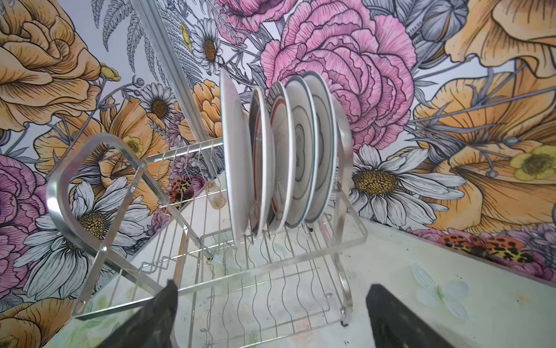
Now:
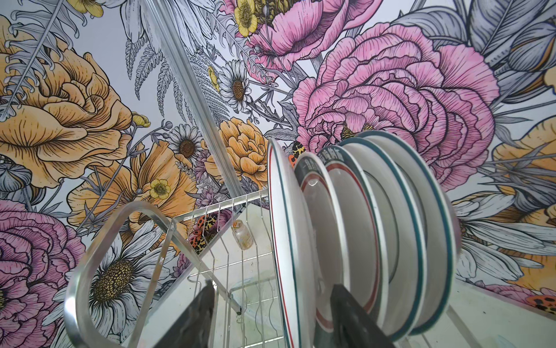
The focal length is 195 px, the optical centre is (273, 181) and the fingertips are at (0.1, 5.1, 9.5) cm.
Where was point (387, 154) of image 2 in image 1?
[308, 86]
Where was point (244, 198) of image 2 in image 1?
[210, 143]
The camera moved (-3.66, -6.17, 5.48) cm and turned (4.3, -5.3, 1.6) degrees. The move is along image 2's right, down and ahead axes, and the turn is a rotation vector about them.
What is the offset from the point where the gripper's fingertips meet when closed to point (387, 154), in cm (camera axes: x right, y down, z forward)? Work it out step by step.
In image 1: (308, 86)
Lens distortion: small
Without the rotation = (308, 86) rotated by (-4.3, 5.3, -1.6) degrees = (323, 101)
Shift in x = 323 - 387 = -64 px
Pixels from centre = 323 - 273 = 50 px
Depth = (focal length × move right - pixels from centre × move ahead) / shift = (195 × (-3.66) - 50 × 5.48) / (-64) = (-713.7 - 274) / (-64) = -987.7 / (-64) = 15.4 cm
Right of the camera ≈ 9.1 cm
Down from the camera ≈ -2.0 cm
Offset = (right, down, depth) - fingertips = (9.1, -2.0, 15.4) - (0.1, 5.1, 9.5) = (9.0, -7.1, 5.9) cm
Between the fingers? no
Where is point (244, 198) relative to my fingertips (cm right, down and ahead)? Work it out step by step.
In image 1: (210, 143)
Lens distortion: small, but non-square pixels can throw off triangulation
Depth by eye ≈ 32.5 cm
Right of the camera ≈ -4.8 cm
Down from the camera ≈ 2.6 cm
Offset = (right, down, depth) - fingertips = (-4.8, 2.6, 32.5) - (0.1, 5.1, 9.5) = (-4.9, -2.5, 23.0) cm
Between the fingers? no
